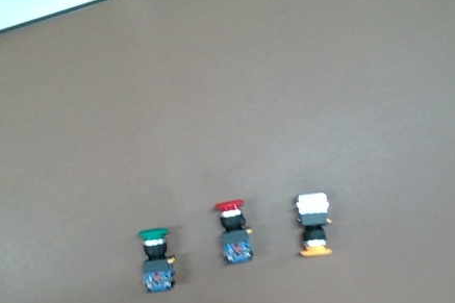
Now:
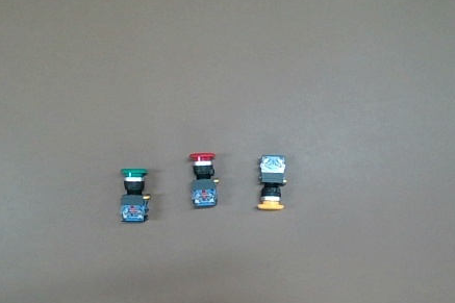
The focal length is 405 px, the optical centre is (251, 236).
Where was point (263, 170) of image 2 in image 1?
[302, 211]
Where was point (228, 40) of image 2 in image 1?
[241, 69]
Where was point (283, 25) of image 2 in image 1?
[301, 43]
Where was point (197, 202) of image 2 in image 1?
[230, 259]
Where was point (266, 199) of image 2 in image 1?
[309, 244]
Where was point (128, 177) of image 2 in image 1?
[148, 241]
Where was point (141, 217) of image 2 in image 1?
[167, 284]
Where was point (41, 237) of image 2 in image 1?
out of view
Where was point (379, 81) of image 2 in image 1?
[420, 91]
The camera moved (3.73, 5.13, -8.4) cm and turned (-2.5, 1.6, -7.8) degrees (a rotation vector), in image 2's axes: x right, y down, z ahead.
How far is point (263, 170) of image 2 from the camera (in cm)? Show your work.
In image 1: (302, 211)
Lens distortion: small
Without the rotation = (302, 211) rotated by (2.5, -1.6, 7.8) degrees = (295, 200)
Shift in x = 295 - 263 = 32 px
Pixels from centre = 295 - 251 = 44 px
Depth = (focal length * move right - pixels from centre * move ahead) / shift = (405 * 3.73 - 44 * (-8.4)) / 32 = (1510.65 - (-369.6)) / 32 = 1880.25 / 32 = 58.8 cm
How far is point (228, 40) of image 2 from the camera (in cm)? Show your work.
In image 1: (241, 69)
Lens distortion: small
Without the rotation = (241, 69) rotated by (2.5, -1.6, 7.8) degrees = (254, 47)
Shift in x = 254 - 228 = 26 px
Pixels from centre = 254 - 251 = 3 px
Depth = (focal length * move right - pixels from centre * move ahead) / shift = (405 * 3.73 - 3 * (-8.4)) / 26 = (1510.65 - (-25.2)) / 26 = 1535.85 / 26 = 59.1 cm
